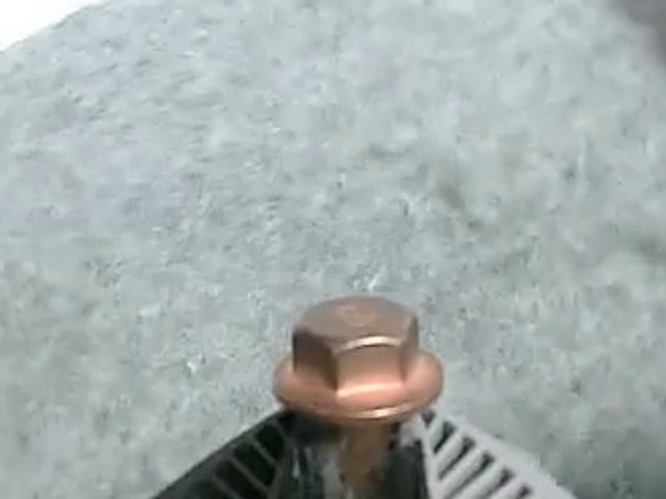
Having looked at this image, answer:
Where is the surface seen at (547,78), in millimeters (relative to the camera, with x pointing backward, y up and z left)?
(-304, 57, -71)

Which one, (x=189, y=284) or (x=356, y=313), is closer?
(x=356, y=313)

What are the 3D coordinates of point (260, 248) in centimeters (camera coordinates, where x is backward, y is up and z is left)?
(-29.5, 0.0, 2.3)

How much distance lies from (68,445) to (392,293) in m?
0.105

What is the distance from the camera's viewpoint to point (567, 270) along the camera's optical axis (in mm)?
256

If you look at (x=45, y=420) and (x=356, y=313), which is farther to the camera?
(x=45, y=420)

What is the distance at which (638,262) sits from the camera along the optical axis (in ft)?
0.825

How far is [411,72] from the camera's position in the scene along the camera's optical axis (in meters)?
0.324

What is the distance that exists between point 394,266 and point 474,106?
67 mm

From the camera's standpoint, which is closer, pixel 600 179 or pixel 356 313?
pixel 356 313

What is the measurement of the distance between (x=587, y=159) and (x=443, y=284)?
6.1 centimetres

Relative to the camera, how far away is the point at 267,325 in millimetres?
275

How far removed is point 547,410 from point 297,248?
0.098 metres

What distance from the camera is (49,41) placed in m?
0.394

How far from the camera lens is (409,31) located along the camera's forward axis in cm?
33.7

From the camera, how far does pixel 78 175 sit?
0.340 m

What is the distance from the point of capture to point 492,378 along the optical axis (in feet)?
0.795
